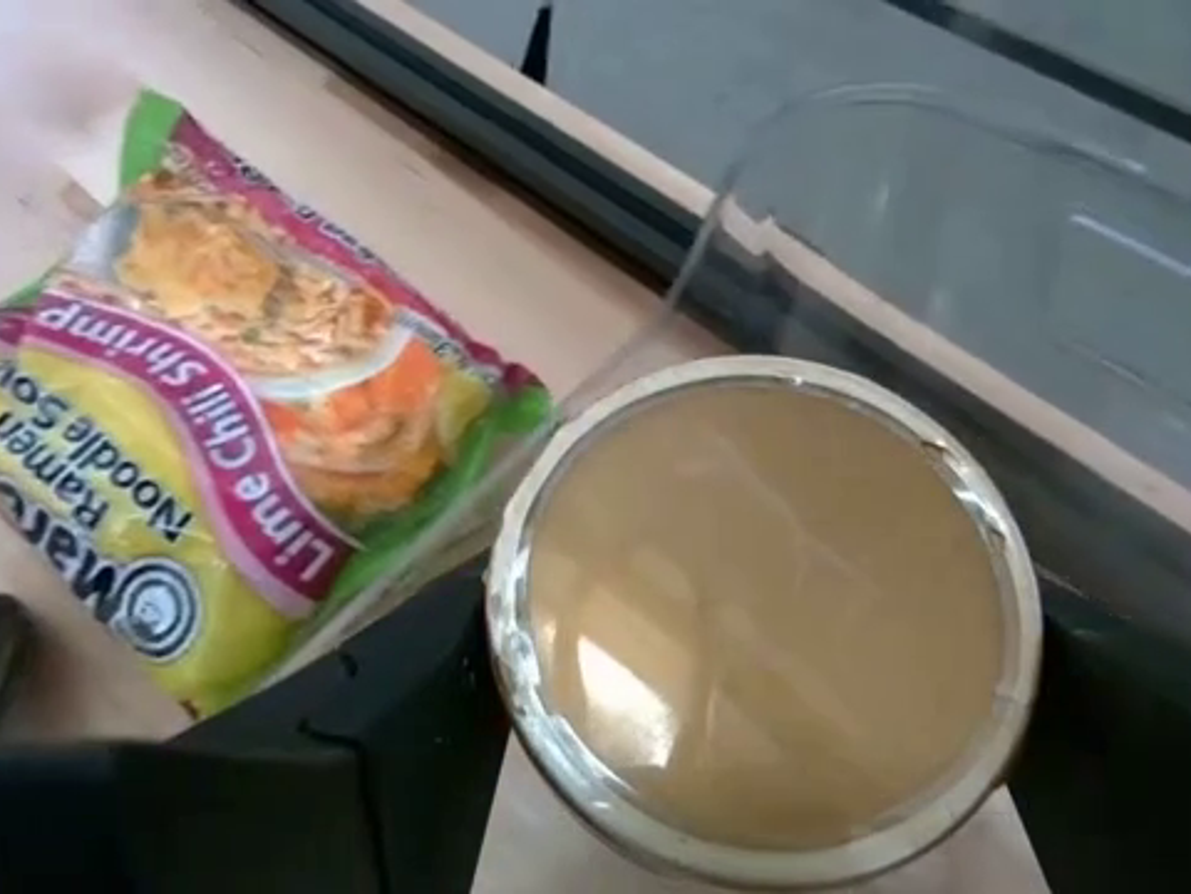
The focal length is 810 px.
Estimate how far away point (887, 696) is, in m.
0.081
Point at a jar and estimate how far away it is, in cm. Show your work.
Location: (765, 609)
Edge pixels: (490, 622), (1040, 622)
Size in pixels = 1040 − 490 = 550 px
Actual size ≈ 5.8 cm
Distance from the camera = focal length × actual size ÷ size in pixels = 810 × 5.8 ÷ 550 = 8.5 cm
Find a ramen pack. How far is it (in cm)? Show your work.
Location: (189, 485)
Edge pixels: (57, 567), (361, 246)
Size in pixels = √((361 − 57)² + (567 − 246)²) = 442 px
Actual size ≈ 10.5 cm
Distance from the camera = focal length × actual size ÷ size in pixels = 810 × 10.5 ÷ 442 = 19.2 cm
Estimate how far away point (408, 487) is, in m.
0.192
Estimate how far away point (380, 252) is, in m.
0.264
